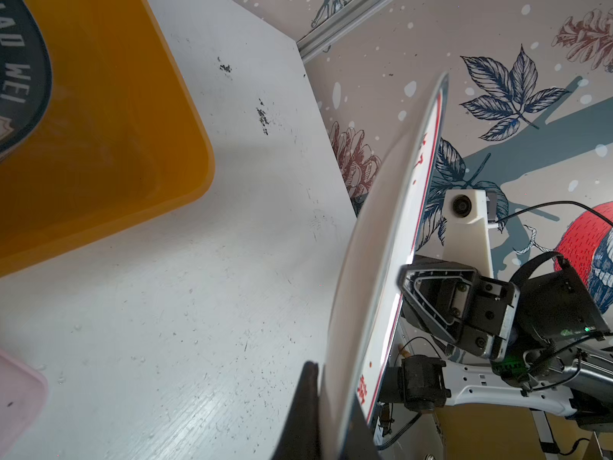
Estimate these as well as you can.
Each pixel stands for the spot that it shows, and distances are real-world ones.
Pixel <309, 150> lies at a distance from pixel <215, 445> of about 50.8 cm.
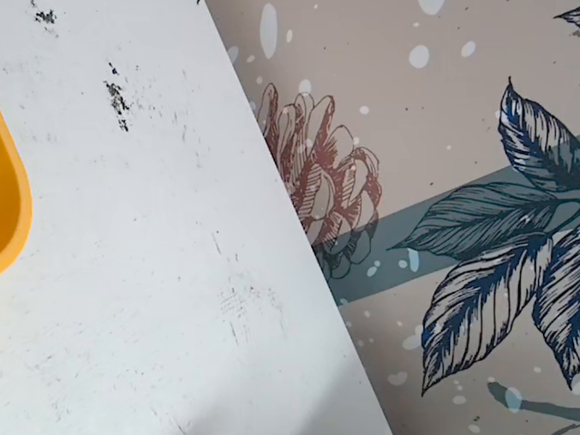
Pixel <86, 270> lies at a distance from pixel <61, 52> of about 18.5 cm.
